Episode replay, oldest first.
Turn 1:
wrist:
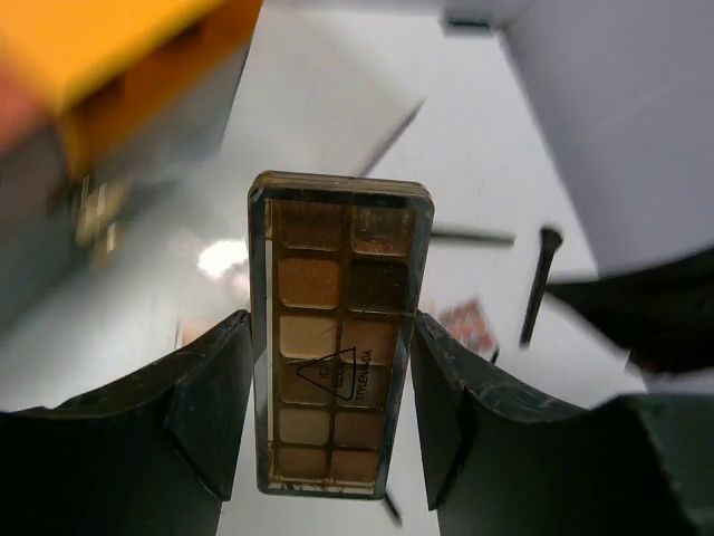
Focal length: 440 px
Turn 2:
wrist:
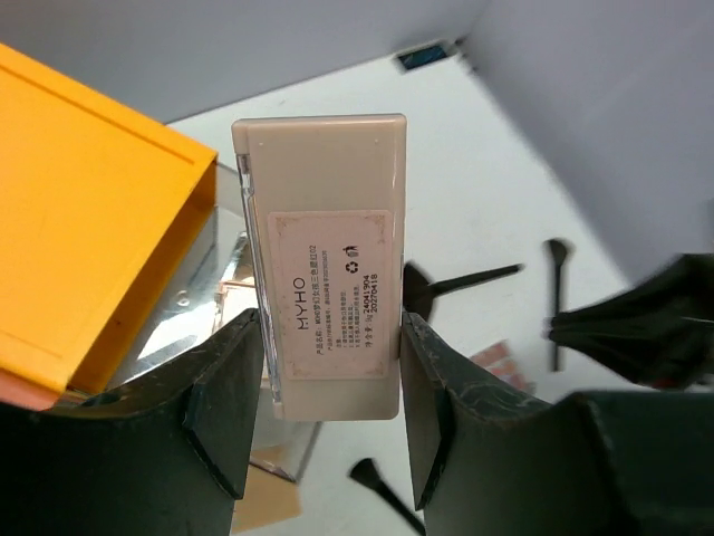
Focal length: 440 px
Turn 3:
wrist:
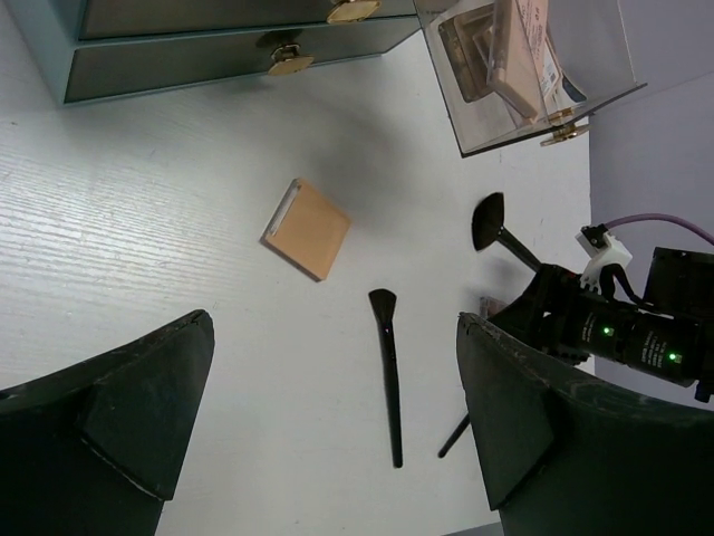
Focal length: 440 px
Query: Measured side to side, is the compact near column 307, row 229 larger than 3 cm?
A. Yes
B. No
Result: A
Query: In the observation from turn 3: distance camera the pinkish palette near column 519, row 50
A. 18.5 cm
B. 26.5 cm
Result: B
